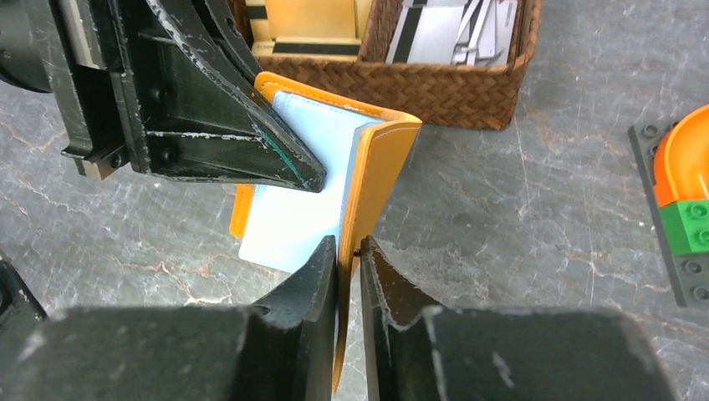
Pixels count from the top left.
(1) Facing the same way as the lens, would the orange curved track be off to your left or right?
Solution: Right.
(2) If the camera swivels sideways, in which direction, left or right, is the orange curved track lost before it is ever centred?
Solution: Left.
